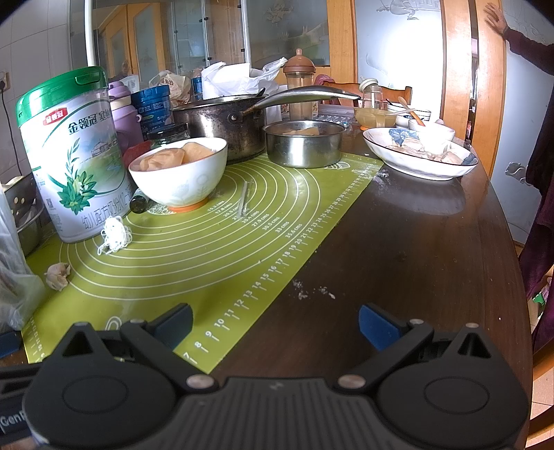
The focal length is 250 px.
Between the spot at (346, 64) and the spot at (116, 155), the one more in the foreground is the spot at (116, 155).
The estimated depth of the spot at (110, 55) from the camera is 1598 mm.
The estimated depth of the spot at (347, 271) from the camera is 197 mm.
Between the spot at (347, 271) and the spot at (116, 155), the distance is 290 mm.
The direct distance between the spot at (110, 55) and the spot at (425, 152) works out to 2746 mm.
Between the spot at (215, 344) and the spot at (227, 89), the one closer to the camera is the spot at (215, 344).
